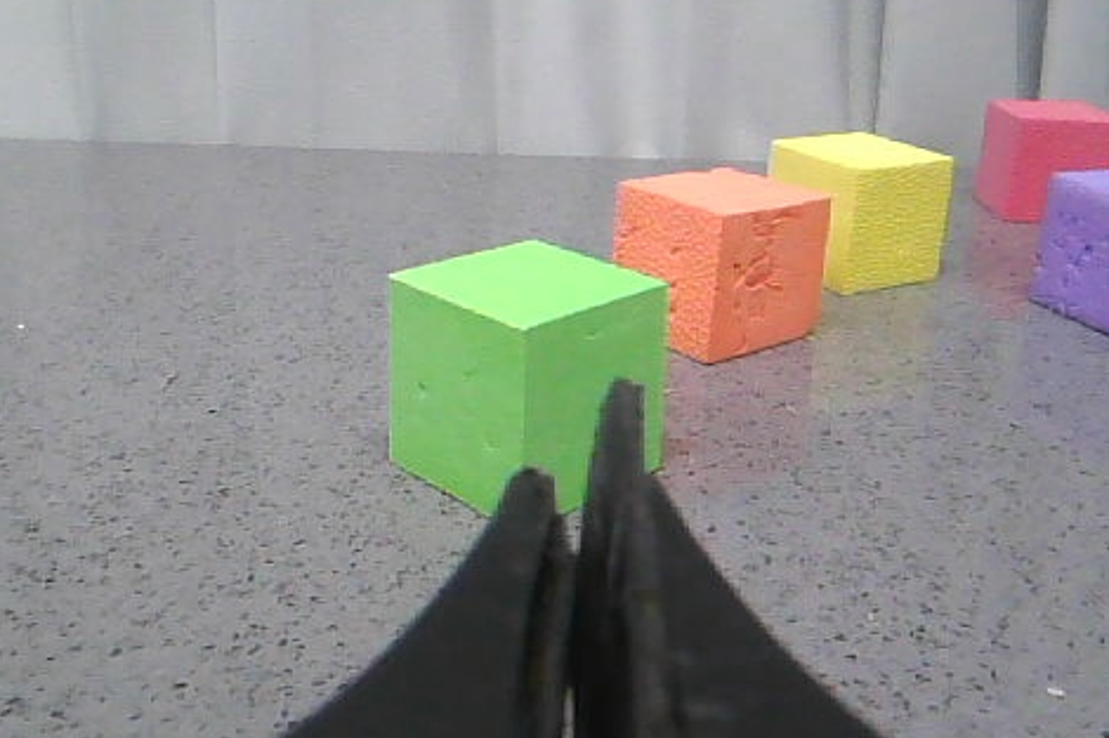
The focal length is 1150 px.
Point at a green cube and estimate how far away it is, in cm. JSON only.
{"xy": [513, 338], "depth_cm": 30.7}
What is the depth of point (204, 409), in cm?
39.2
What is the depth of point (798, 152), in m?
0.54
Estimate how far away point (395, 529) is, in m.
0.32
